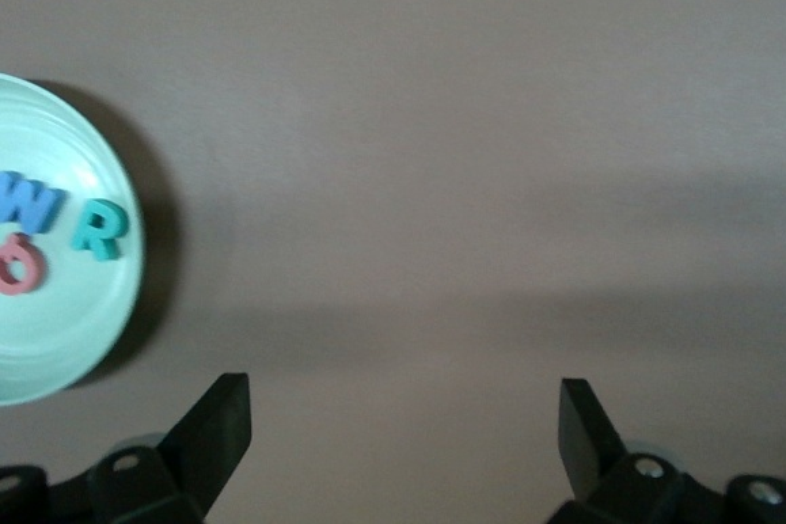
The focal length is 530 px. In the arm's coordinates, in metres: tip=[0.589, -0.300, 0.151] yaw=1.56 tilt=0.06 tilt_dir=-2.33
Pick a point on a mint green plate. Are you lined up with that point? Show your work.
Mint green plate: at (59, 327)
Spot straight below the gripper: (433, 293)
Error right in the picture: about -0.235 m
Error up in the picture: about -0.020 m
Picture right, in the arm's axes = (cos(yaw), sin(yaw)) = (cos(1.56), sin(1.56)) = (0.011, 1.000)
Picture up, in the arm's axes = (-sin(yaw), cos(yaw)) = (-1.000, 0.011)
Move = error right * picture right + error up * picture up = -0.235 * (0.011, 1.000) + (-0.020) * (-1.000, 0.011) = (0.017, -0.235) m
Target = tip + move = (0.589, -0.300) + (0.017, -0.235) = (0.606, -0.535) m
Distance to move = sqrt(0.017^2 + (-0.235)^2) = 0.236 m
Lined up (within 0.02 m)? 0.236 >= 0.02, so no
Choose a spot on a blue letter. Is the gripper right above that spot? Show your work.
Blue letter: at (29, 204)
Spot straight below the gripper: (433, 293)
Error right in the picture: about -0.245 m
Error up in the picture: about 0.058 m
Picture right, in the arm's axes = (cos(yaw), sin(yaw)) = (cos(1.56), sin(1.56)) = (0.011, 1.000)
Picture up, in the arm's axes = (-sin(yaw), cos(yaw)) = (-1.000, 0.011)
Move = error right * picture right + error up * picture up = -0.245 * (0.011, 1.000) + 0.058 * (-1.000, 0.011) = (-0.061, -0.244) m
Target = tip + move = (0.589, -0.300) + (-0.061, -0.244) = (0.528, -0.544) m
Distance to move = sqrt((-0.061)^2 + (-0.244)^2) = 0.252 m
Lined up (within 0.02 m)? 0.252 >= 0.02, so no
